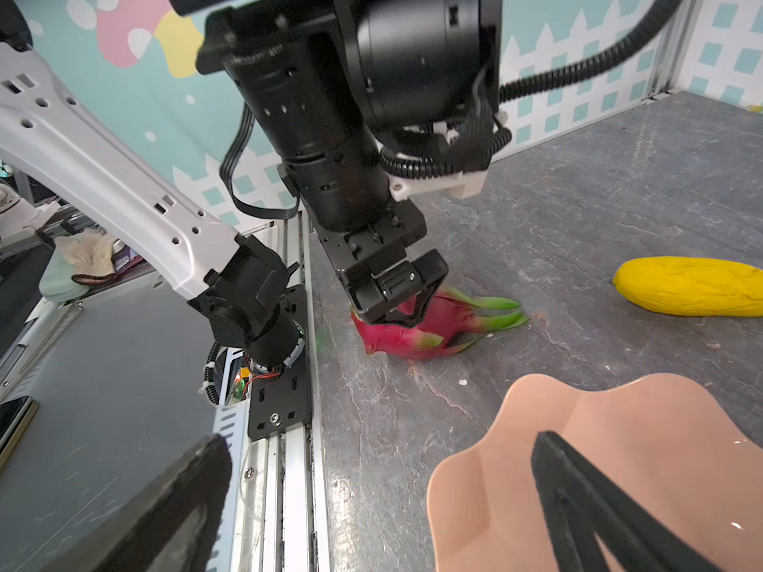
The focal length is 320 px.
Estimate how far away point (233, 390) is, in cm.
39.4
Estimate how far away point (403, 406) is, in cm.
32.6
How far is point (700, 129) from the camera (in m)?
0.487
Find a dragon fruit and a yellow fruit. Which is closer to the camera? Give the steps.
Dragon fruit: at (451, 316), depth ≈ 32.8 cm
Yellow fruit: at (670, 284), depth ≈ 29.5 cm
Comparison: 29.5 < 32.8
Closer to the camera: yellow fruit
